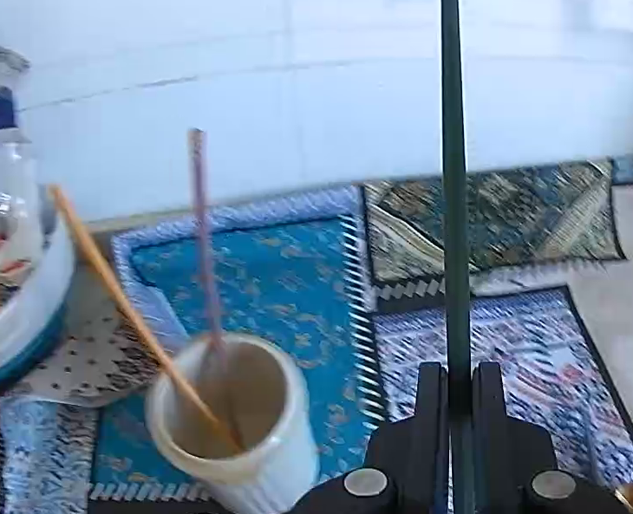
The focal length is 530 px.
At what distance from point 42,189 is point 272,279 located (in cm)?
22.2

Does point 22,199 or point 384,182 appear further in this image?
point 384,182

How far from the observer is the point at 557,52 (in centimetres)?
37.7

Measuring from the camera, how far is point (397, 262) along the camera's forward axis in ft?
1.548

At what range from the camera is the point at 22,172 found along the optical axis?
34.8 centimetres

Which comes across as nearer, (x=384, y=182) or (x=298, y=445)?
(x=298, y=445)

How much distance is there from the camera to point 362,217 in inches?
18.73

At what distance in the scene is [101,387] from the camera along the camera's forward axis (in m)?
0.395

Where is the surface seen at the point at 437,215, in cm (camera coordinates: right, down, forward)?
(10.9, -3.8, 47.3)

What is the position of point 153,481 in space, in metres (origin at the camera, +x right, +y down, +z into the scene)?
(-0.125, 0.157, 0.350)

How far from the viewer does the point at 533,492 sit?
7.1cm

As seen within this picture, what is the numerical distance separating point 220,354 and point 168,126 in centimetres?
21.2

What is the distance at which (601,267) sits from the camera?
17.11 inches

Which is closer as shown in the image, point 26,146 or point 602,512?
point 602,512

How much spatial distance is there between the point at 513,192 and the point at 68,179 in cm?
41.4

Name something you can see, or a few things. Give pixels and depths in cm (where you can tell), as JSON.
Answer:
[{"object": "white ribbed cup", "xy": [238, 425], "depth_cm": 31.8}, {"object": "dark green chopstick", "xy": [454, 173]}, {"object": "orange chopstick", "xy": [139, 323], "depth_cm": 29.6}]

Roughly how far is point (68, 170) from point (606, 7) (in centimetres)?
48.4

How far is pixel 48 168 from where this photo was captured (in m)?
0.452
